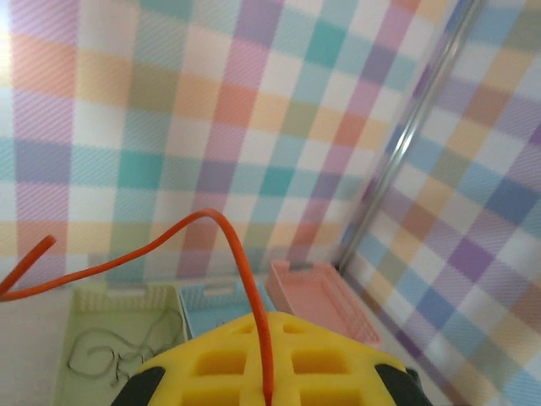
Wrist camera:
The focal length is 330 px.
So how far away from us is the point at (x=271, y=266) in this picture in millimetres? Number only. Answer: 925
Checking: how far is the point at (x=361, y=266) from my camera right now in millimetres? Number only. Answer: 1150
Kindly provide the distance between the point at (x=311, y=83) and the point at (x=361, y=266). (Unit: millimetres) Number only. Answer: 661
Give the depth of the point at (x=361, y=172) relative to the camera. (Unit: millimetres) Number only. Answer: 1021
